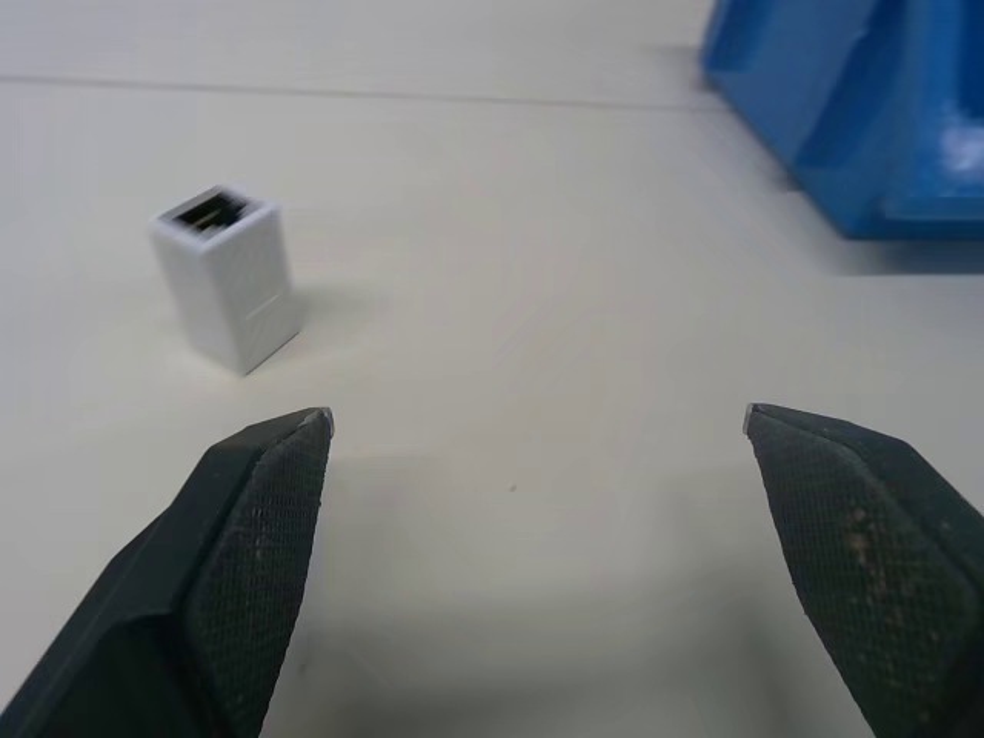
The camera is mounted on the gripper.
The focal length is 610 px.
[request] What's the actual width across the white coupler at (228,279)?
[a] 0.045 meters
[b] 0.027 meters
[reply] [b] 0.027 meters
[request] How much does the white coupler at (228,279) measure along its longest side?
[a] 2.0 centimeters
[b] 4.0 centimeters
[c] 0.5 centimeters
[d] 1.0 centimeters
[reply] [b] 4.0 centimeters
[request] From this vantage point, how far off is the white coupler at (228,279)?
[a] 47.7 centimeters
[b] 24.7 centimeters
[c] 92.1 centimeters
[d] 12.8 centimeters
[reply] [d] 12.8 centimeters
